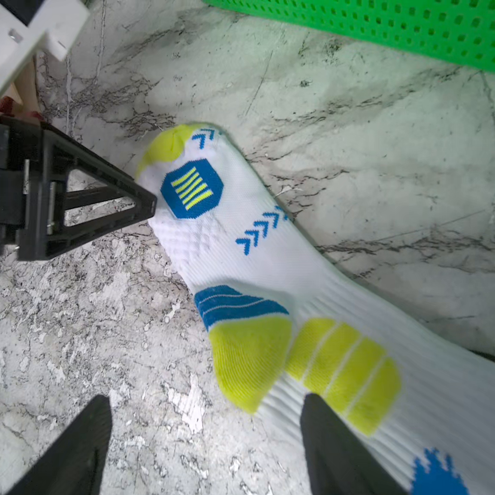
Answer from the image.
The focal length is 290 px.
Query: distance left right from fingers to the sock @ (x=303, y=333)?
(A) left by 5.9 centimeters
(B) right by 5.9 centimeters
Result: B
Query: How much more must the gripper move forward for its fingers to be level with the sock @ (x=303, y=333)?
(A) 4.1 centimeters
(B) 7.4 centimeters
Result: B
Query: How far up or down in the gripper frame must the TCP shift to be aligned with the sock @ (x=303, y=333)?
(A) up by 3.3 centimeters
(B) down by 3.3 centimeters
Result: B
